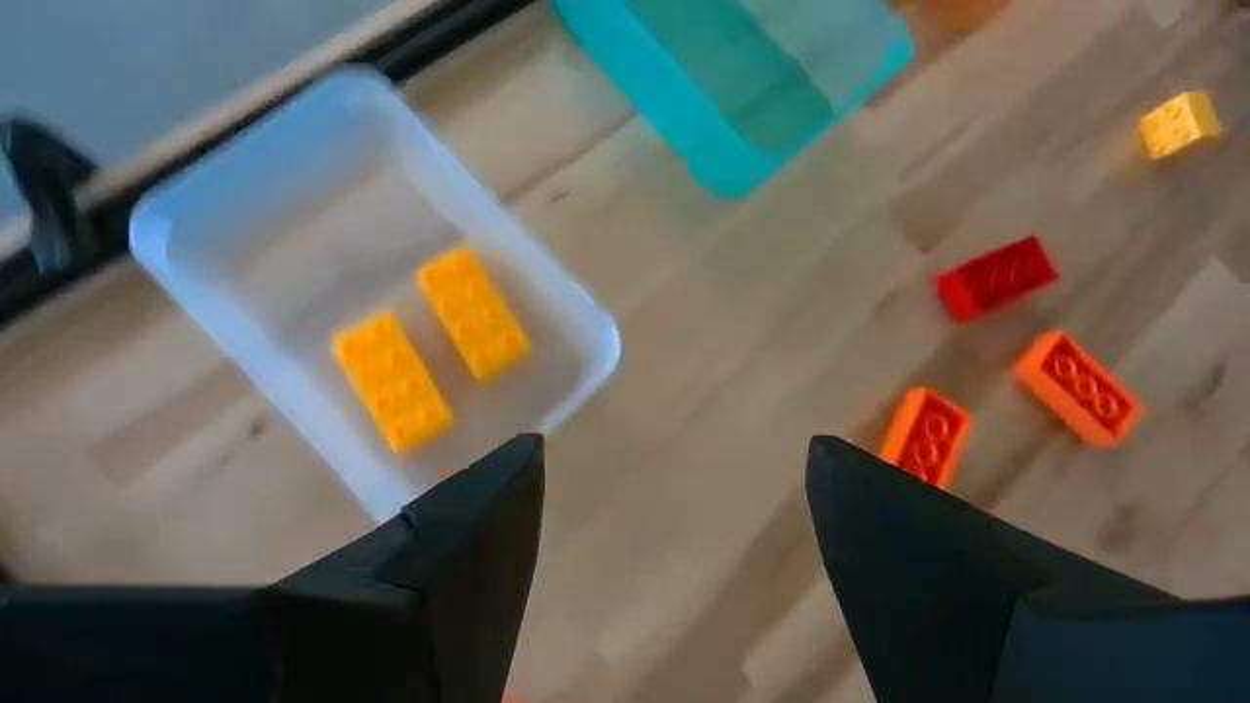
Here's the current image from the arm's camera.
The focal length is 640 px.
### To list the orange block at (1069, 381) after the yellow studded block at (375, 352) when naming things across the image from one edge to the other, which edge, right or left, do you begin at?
Left

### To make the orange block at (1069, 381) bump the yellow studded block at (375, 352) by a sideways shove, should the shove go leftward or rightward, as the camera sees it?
Leftward

